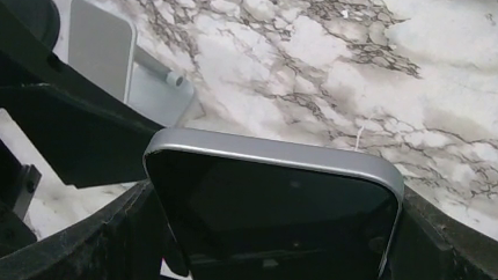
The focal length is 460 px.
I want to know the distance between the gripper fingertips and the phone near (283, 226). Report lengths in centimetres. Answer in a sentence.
Measured at the fingertips, my distance to the phone near (283, 226) is 2.0 cm.
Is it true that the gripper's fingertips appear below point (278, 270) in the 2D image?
No.
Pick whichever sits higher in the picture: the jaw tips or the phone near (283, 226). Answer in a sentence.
The jaw tips are higher in the picture.
